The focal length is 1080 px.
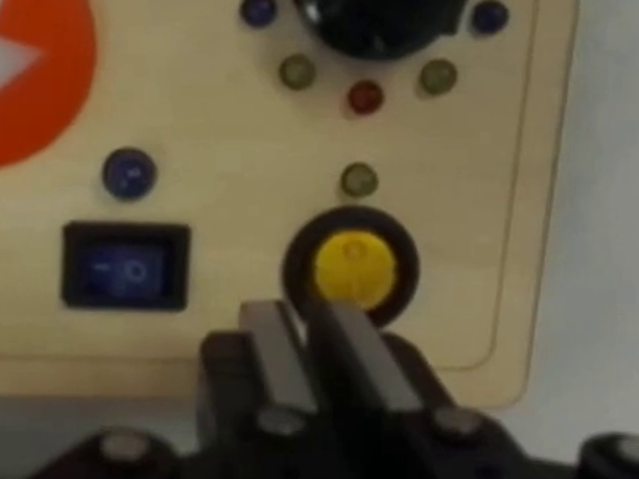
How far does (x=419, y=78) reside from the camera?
18.2cm

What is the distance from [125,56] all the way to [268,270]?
4.3 cm

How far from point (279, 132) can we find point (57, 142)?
0.037 metres

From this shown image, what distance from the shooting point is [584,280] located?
22.7 cm

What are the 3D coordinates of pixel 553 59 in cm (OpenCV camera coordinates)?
(3.7, -2.9, 18.5)

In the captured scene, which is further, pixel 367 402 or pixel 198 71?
pixel 198 71

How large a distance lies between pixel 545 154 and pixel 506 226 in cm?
1.3

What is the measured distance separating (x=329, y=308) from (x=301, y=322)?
0.050ft

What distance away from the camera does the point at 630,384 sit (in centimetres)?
23.4

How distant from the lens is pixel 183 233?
7.05 inches

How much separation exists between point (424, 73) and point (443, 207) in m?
0.023

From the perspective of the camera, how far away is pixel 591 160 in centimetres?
22.2

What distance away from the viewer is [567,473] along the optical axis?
0.135m

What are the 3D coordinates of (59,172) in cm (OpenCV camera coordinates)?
(-4.3, -1.1, 17.4)

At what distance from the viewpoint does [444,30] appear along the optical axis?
17.0 cm

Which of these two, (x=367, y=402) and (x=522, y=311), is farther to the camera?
(x=522, y=311)

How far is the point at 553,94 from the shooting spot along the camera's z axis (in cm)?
18.7

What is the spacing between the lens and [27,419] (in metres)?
0.211

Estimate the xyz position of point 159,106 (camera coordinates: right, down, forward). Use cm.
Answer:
(-2.6, -2.2, 17.5)

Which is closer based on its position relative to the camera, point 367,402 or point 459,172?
point 367,402

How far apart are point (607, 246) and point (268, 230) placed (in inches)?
3.02
